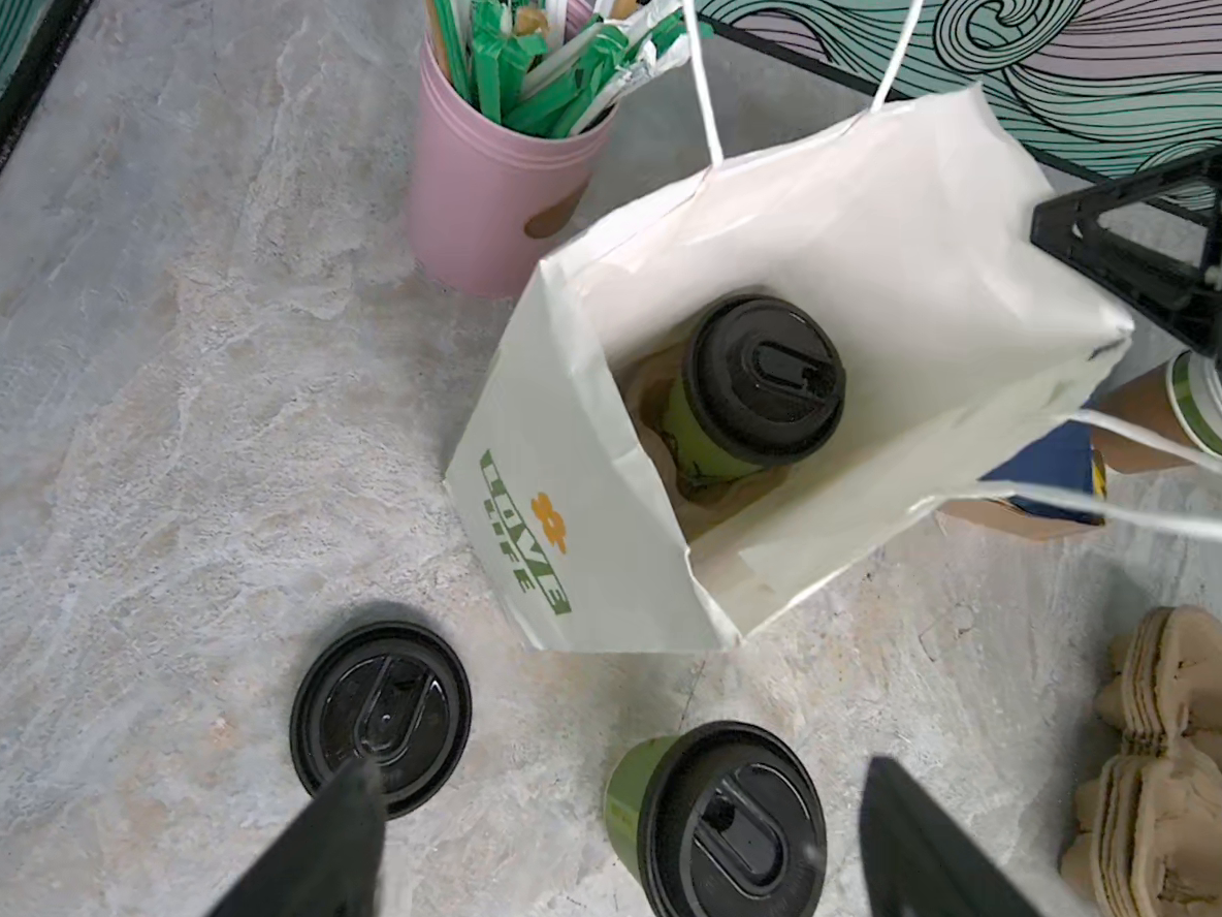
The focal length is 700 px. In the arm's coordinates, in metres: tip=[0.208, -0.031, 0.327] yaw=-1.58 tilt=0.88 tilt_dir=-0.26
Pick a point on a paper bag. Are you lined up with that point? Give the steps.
Paper bag: at (557, 414)
Going straight down, the gripper lands at: (445, 713)
Gap right in the image ≈ 0.013 m
Gap up in the image ≈ 0.087 m
Image right, in the arm's axes = (cos(yaw), sin(yaw)) = (cos(-1.58), sin(-1.58)) = (-0.009, -1.000)
Image up, in the arm's axes = (-sin(yaw), cos(yaw)) = (1.000, -0.009)
Move = gap right × image right + gap up × image up = 0.013 × (-0.009, -1.000) + 0.087 × (1.000, -0.009) = (0.087, -0.014) m
Target = tip + move = (0.208, -0.031) + (0.087, -0.014) = (0.295, -0.045) m
Distance to move = √(0.087² + (-0.014)²) = 0.088 m
Lined up (within 0.02 m)? 0.088 ≥ 0.02, so no
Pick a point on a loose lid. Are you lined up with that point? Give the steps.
Loose lid: at (380, 717)
Going straight down, the gripper lands at: (445, 713)
Gap right in the image ≈ -0.031 m
Gap up in the image ≈ -0.001 m
Image right, in the arm's axes = (cos(yaw), sin(yaw)) = (cos(-1.58), sin(-1.58)) = (-0.009, -1.000)
Image up, in the arm's axes = (-sin(yaw), cos(yaw)) = (1.000, -0.009)
Move = gap right × image right + gap up × image up = -0.031 × (-0.009, -1.000) + (-0.001) × (1.000, -0.009) = (-0.001, 0.031) m
Target = tip + move = (0.208, -0.031) + (-0.001, 0.031) = (0.207, 0.000) m
Distance to move = √((-0.001)² + 0.031²) = 0.031 m
Lined up (within 0.02 m)? 0.031 ≥ 0.02, so no
